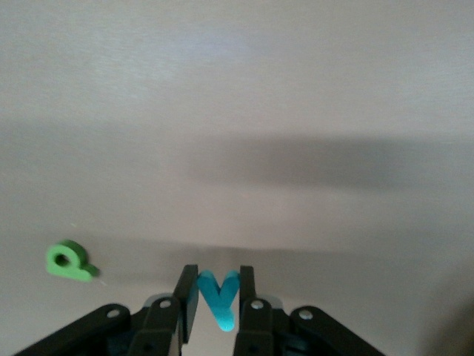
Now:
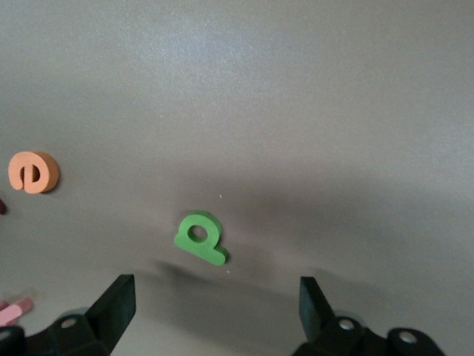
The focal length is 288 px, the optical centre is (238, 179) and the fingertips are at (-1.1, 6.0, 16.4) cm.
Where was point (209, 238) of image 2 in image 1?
[72, 261]
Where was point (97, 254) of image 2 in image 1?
out of view
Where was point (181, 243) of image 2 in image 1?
[52, 271]
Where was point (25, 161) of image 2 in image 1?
out of view
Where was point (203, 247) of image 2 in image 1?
[70, 269]
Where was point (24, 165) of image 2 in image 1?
out of view
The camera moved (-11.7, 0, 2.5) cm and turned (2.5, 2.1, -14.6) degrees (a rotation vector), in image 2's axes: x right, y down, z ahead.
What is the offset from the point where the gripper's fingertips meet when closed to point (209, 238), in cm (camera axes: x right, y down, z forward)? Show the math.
Same point in image 1: (72, 261)
Lens distortion: small
With the camera's turn undone = (72, 261) rotated by (-2.5, -2.1, 14.6) degrees = (38, 229)
Shift in x = 38 - 209 = -171 px
Pixels from centre = 38 - 238 = -200 px
Depth = (focal length × move right - pixels from centre × move ahead) / shift = (288 × (-11.7) - (-200) × 2.5) / (-171) = (-3369.6 - (-500)) / (-171) = -2869.6 / (-171) = 16.8 cm
Right of the camera = (x - centre x) × depth / focal length = (209 - 238) × 16.8 / 288 = -1.7 cm
Down from the camera = (y - centre y) × depth / focal length = (238 - 179) × 16.8 / 288 = 3.4 cm
From the fingertips = (right, down, depth) - fingertips = (-1.7, 3.4, 16.8) - (-1.1, 6.0, 16.4) = (-0.6, -2.6, 0.4) cm
Would closing now pinch that exact spot? no
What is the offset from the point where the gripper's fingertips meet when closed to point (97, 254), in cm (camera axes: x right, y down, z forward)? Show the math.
Same point in image 1: out of view, so can't triangulate
Estimated depth ≈ 18.1 cm
Right of the camera ≈ -9.0 cm
Down from the camera ≈ 4.8 cm
From the fingertips = (right, down, depth) - fingertips = (-9.0, 4.8, 18.1) - (-1.1, 6.0, 16.4) = (-7.9, -1.2, 1.7) cm
Would closing now pinch that exact spot? no
